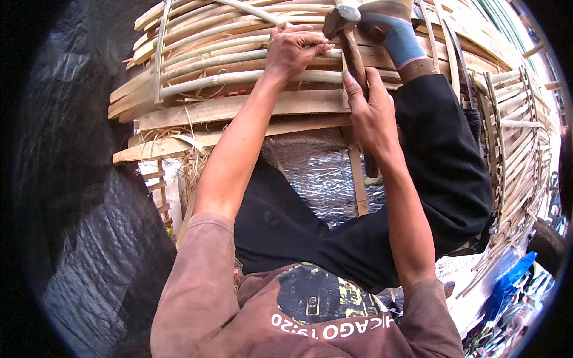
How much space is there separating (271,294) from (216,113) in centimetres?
39.6

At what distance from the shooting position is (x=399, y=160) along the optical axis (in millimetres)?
215

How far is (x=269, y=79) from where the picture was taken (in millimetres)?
268

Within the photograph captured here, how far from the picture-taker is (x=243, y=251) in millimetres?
411

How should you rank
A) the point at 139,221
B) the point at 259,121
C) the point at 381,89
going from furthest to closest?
the point at 139,221
the point at 259,121
the point at 381,89

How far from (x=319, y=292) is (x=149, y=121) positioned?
0.604 meters

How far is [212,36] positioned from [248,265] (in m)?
0.557

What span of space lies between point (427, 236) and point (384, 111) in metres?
0.200

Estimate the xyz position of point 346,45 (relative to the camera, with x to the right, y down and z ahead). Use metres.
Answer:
(0.072, -0.178, 0.195)

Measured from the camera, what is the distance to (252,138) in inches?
10.26

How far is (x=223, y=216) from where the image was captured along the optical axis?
225 mm

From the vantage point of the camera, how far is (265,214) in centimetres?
43.1

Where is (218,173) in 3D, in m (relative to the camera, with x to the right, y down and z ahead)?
(-0.105, -0.003, 0.244)

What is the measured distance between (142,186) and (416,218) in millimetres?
832

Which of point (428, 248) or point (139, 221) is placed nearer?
point (428, 248)

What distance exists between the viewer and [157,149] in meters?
0.407

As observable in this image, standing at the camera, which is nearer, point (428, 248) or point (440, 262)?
point (428, 248)

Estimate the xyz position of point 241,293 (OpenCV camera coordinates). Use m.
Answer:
(-0.124, 0.283, 0.363)

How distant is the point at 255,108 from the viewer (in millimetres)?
260

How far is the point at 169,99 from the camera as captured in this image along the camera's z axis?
37.1 centimetres

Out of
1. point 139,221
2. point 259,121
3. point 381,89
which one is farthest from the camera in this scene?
point 139,221

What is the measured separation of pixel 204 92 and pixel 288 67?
0.233m

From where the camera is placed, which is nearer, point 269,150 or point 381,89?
point 381,89
